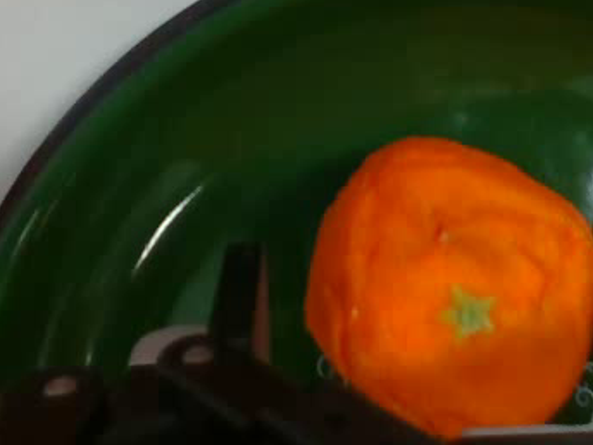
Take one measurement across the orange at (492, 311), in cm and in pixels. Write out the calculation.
True span ≈ 5.6 cm
Edge pixels: (324, 215), (584, 364)
Apparent span = √((584 - 324)² + (364 - 215)²) = 300 px
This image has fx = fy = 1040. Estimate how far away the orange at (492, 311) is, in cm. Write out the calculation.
Distance = focal length × true span / apparent span = 1040 × 5.6 / 300 = 19.4 cm
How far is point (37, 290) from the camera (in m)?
0.221
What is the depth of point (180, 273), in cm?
23.4
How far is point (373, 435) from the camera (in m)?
0.109
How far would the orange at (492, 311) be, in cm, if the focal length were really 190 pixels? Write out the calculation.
Distance = focal length × true span / apparent span = 190 × 5.6 / 300 = 3.5 cm
